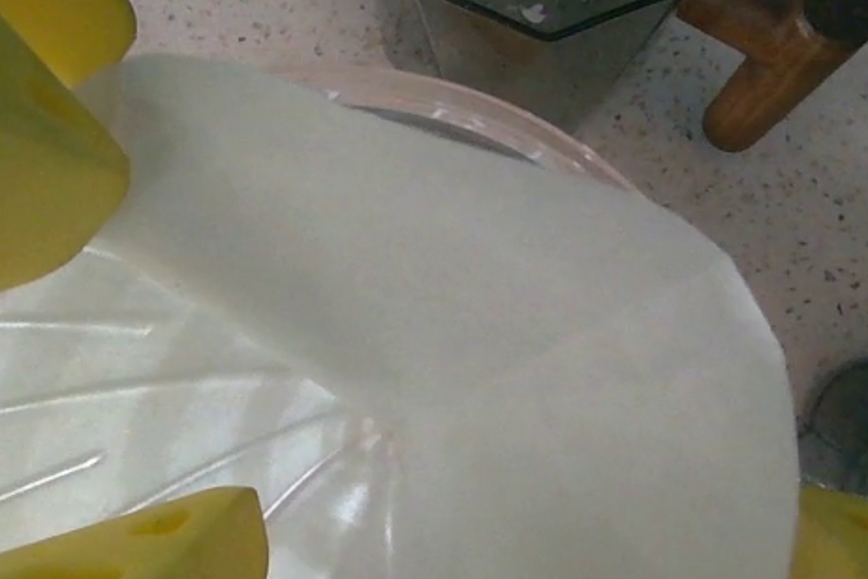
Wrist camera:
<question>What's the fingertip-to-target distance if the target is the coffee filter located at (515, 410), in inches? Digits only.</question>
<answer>1.0</answer>
